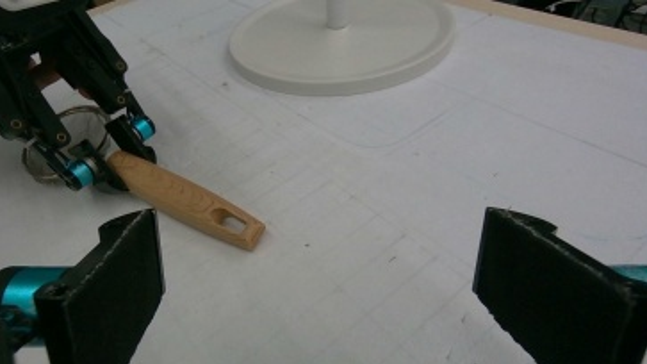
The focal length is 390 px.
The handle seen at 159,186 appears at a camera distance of 22.8 centimetres.
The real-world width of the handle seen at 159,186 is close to 2.2 centimetres.
